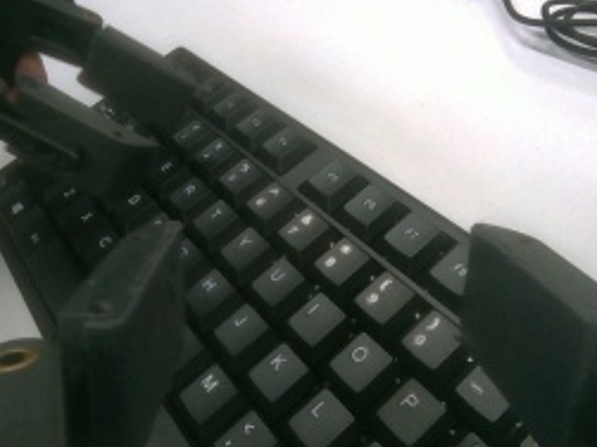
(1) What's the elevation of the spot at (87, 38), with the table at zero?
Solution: 2.7 inches
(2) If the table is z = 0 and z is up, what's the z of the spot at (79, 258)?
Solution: 0.6 inches
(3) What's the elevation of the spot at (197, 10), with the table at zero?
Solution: 0.0 inches
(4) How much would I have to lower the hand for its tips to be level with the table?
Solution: 2.7 inches
